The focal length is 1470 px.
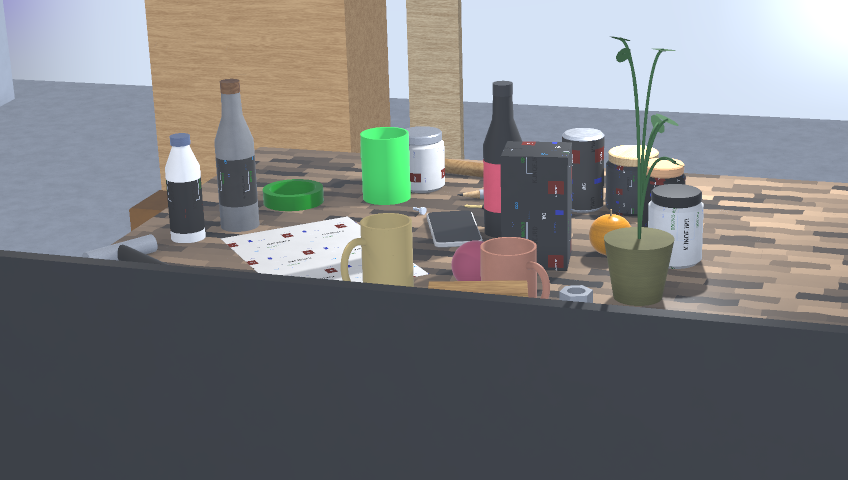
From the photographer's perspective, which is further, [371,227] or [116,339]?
[371,227]

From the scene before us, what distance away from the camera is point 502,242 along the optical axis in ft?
6.361

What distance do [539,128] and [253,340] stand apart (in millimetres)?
4802

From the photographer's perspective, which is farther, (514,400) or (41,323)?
(41,323)

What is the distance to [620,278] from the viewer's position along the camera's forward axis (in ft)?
6.320

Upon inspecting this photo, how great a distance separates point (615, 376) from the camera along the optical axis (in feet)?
5.091

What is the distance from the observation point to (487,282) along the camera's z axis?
184.3 centimetres

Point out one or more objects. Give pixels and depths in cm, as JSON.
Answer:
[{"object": "phone", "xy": [453, 228], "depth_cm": 222.7}]

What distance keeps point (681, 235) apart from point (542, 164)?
0.218 m

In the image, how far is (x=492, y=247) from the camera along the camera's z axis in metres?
1.935

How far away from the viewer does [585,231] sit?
7.291ft

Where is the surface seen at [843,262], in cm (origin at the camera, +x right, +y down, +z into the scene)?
(59.0, 3.2, 206.6)

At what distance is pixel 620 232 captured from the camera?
1961mm

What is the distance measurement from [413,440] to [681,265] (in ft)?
1.893

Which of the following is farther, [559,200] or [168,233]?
[168,233]

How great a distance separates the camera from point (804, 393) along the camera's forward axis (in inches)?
58.79

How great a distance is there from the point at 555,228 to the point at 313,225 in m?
0.428

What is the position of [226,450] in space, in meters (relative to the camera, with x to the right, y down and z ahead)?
(-0.234, 0.249, 1.738)
